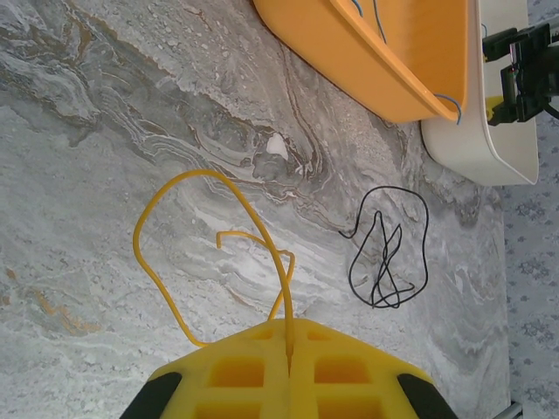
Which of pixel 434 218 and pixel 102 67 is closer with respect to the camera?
pixel 102 67

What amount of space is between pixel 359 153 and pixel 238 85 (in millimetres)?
143

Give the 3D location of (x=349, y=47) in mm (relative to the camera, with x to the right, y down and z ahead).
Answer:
(46, -113, 236)

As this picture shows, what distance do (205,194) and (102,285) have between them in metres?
0.075

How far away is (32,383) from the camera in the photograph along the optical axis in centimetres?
14.4

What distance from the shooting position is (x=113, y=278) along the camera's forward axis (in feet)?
0.556

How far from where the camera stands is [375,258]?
333 millimetres

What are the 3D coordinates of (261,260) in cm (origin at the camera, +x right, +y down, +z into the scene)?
(-1.5, 3.5, 23.6)

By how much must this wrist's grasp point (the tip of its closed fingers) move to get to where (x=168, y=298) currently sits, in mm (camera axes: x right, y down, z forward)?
(-65, 14, 94)

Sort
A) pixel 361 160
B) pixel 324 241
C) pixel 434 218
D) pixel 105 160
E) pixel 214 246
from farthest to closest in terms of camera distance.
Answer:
pixel 434 218, pixel 361 160, pixel 324 241, pixel 214 246, pixel 105 160

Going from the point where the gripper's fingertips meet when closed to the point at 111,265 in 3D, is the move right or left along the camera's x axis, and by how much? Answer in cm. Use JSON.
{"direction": "left", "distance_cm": 8.7}

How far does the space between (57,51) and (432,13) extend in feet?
1.249

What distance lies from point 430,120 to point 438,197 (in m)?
0.104

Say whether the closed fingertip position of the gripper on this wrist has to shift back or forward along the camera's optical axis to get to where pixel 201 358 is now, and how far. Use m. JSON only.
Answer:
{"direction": "back", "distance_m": 0.024}

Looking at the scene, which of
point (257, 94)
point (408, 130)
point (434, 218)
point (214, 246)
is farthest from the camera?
point (434, 218)

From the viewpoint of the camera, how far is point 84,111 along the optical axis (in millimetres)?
166

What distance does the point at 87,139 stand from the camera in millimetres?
167

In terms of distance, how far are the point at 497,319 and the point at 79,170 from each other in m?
0.648

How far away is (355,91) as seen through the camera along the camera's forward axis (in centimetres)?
29.7

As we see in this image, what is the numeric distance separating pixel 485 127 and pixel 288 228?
0.254 meters

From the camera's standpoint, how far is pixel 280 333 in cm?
8.1

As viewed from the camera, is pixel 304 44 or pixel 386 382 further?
pixel 304 44

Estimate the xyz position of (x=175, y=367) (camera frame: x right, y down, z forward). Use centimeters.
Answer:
(-2.1, 3.0, 6.6)

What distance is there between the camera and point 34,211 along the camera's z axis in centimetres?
14.9

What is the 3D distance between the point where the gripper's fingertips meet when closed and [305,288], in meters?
0.172

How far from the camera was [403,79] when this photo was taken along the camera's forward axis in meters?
0.254

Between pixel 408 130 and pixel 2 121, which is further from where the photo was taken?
pixel 408 130
